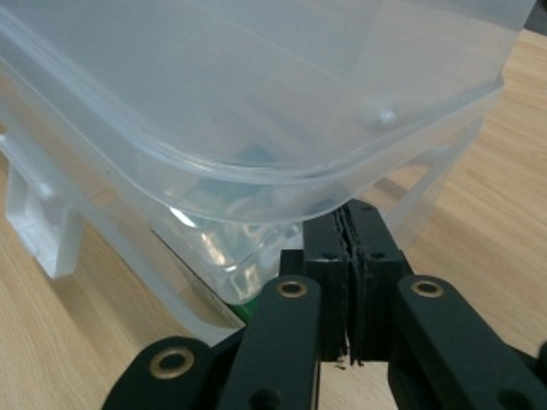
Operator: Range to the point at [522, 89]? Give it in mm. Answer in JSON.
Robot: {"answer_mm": 338}
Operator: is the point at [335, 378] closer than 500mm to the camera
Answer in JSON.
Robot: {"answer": true}
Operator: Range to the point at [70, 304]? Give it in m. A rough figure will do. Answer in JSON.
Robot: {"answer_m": 0.26}
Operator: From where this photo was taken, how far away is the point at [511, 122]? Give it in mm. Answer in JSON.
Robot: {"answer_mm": 314}
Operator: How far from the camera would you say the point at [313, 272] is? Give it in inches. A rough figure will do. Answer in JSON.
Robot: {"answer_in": 3}
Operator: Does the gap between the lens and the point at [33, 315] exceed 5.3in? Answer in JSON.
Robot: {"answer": true}
